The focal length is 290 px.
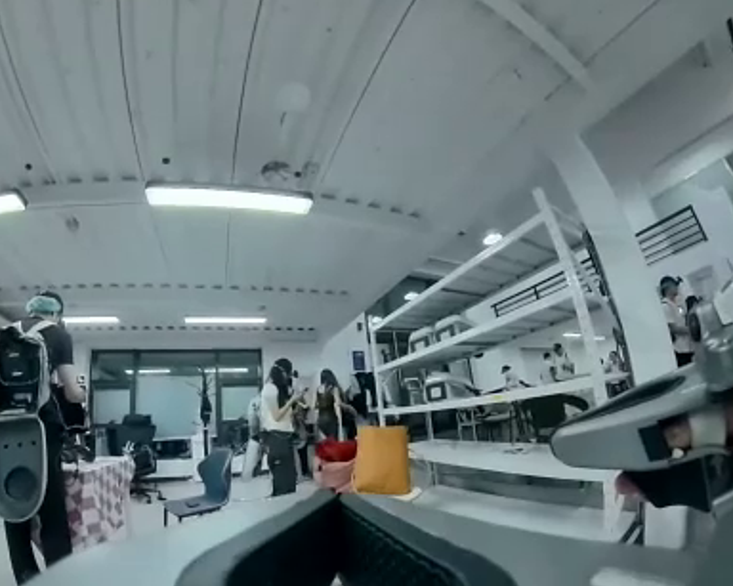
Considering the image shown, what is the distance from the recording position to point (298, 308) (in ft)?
15.481

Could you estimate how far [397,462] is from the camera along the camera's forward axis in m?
1.724

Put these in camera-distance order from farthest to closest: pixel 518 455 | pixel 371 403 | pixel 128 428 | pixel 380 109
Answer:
pixel 371 403 → pixel 128 428 → pixel 380 109 → pixel 518 455

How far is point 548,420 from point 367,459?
1.443 meters

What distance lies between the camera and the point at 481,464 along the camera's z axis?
5.114ft

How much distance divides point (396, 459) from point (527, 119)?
275.4 cm

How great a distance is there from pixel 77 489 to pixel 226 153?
237.9 centimetres

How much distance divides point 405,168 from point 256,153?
123.2 cm

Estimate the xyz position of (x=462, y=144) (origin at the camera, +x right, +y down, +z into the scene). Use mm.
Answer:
(801, -1243, 2300)

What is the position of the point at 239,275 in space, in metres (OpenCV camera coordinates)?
(-1.648, -0.265, 3.566)

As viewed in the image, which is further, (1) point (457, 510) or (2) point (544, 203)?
(1) point (457, 510)

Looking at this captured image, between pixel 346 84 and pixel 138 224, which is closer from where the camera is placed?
pixel 346 84

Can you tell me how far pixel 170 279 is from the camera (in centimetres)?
330.1

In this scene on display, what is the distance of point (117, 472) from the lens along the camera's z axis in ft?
3.875

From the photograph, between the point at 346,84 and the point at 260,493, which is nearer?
the point at 346,84

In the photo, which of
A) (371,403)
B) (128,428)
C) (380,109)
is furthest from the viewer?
(371,403)

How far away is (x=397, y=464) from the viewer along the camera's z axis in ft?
5.615

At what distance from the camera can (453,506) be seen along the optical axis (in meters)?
1.906

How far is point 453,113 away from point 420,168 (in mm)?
570

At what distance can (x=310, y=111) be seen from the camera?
6.106ft

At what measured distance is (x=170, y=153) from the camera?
5.990 feet

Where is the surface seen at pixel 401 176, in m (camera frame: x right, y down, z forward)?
(0.323, -1.046, 2.573)

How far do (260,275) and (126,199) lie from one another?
194.8 cm
